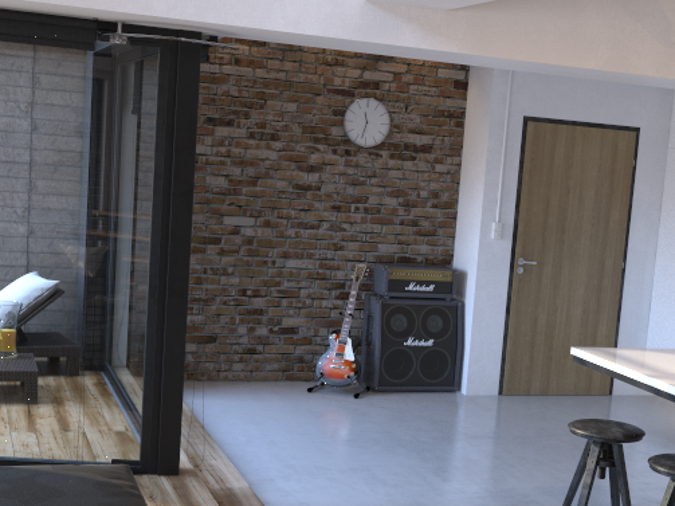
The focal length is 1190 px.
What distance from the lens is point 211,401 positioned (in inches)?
322

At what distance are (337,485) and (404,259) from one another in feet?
10.2

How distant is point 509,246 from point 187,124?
3.97 m

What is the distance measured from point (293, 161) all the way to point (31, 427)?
3.68 meters

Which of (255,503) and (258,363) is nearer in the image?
(255,503)

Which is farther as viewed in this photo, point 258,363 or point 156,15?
point 258,363

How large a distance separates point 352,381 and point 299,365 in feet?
1.88

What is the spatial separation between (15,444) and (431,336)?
12.9ft

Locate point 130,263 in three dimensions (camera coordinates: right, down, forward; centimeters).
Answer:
(-94, 5, 560)

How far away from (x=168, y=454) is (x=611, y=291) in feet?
15.3

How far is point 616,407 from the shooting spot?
8863 millimetres

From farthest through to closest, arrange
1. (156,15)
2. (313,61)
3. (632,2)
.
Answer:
(313,61) → (632,2) → (156,15)

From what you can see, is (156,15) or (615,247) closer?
(156,15)

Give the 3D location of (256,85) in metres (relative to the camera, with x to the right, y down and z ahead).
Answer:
(-0.57, -1.20, 8.71)

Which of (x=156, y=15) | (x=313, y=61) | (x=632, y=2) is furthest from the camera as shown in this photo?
(x=313, y=61)

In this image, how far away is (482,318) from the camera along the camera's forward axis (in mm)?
8928

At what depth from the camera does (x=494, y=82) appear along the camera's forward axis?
874cm

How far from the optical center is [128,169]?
556cm

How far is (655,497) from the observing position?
647 cm

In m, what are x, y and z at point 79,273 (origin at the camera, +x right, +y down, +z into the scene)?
(-1.17, 0.10, 5.60)

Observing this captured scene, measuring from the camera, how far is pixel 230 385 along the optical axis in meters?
8.75

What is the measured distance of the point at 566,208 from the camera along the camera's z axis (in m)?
9.02

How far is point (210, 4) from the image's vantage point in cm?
498
